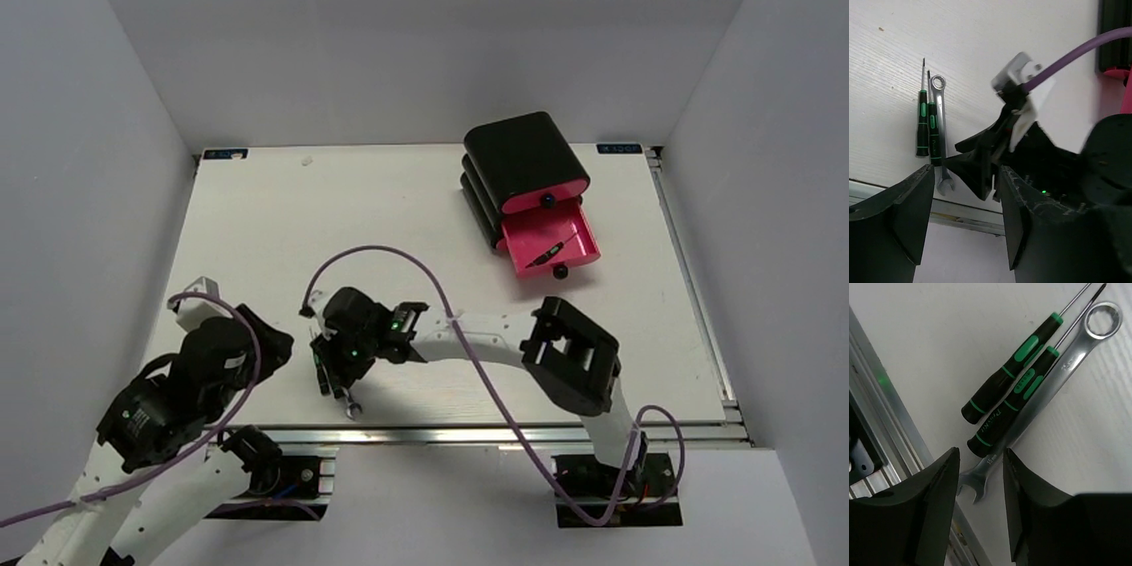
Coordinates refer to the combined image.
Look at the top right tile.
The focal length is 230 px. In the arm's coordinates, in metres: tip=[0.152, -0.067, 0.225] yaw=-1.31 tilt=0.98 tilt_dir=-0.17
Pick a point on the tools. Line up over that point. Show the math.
Tools: at (932, 133)
Where the gripper would land: (893, 151)
Offset right in the picture: about 0.055 m
Offset up in the picture: about 0.027 m
Picture right, in the arm's axes = (cos(yaw), sin(yaw)) = (cos(-1.31), sin(-1.31)) = (0.258, -0.966)
Picture up, in the arm's axes = (-sin(yaw), cos(yaw)) = (0.966, 0.258)
Move = offset right * picture right + offset up * picture up = 0.055 * (0.258, -0.966) + 0.027 * (0.966, 0.258) = (0.040, -0.046) m
Goal = tip + move = (0.152, -0.067) + (0.040, -0.046) = (0.192, -0.113) m
Distance to move = sqrt(0.040^2 + (-0.046)^2) = 0.061 m
Lined up before moving (within 0.02 m)? 0.061 >= 0.02, so no
